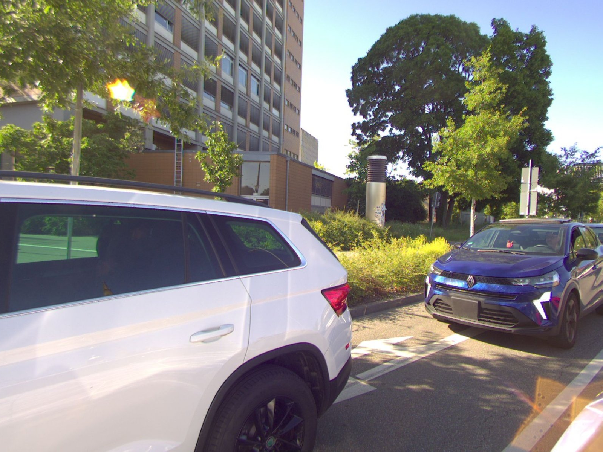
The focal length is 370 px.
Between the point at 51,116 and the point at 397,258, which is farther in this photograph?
the point at 397,258

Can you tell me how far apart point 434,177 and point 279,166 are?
12609 millimetres

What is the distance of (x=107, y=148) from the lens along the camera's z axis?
21.1 m

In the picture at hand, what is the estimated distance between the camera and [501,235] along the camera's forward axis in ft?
22.3

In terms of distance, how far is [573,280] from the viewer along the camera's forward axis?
15.0 ft

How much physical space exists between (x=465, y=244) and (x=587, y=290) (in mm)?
1640

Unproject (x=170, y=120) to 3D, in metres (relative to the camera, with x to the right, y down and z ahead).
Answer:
(-1.62, -1.25, 4.57)

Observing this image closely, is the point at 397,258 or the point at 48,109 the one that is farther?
the point at 397,258

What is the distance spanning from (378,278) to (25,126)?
25.5m

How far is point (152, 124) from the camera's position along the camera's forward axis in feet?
15.7

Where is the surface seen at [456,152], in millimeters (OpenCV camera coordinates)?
(4546, -2084, 10995)

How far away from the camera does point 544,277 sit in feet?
15.0

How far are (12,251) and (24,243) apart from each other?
4 cm

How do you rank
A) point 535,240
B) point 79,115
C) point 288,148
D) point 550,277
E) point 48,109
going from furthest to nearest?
point 288,148, point 535,240, point 48,109, point 550,277, point 79,115

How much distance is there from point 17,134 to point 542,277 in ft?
77.0

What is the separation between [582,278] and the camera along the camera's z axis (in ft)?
16.3

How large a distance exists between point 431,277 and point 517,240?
2244 millimetres

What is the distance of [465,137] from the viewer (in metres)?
10.9

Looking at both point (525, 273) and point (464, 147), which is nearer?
point (525, 273)

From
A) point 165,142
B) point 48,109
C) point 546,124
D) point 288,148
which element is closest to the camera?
point 48,109

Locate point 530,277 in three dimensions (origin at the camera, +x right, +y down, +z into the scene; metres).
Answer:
(2.70, 0.58, 4.44)

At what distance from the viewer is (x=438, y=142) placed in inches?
441

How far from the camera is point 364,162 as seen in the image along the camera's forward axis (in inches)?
853
